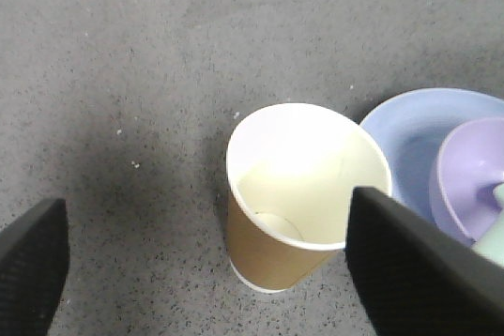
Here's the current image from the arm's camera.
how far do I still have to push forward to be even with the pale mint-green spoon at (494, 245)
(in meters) 0.140 meters ahead.
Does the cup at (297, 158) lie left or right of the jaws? Right, no doubt.
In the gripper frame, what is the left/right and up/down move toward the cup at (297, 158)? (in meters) The gripper should go 0.060 meters right and 0.067 meters down.
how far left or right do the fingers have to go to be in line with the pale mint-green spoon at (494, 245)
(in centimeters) It's 18.3 centimeters right.
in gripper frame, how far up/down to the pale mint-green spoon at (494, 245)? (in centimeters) Go 11.8 centimeters down.
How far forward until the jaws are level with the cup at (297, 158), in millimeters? Around 162 millimeters to go.
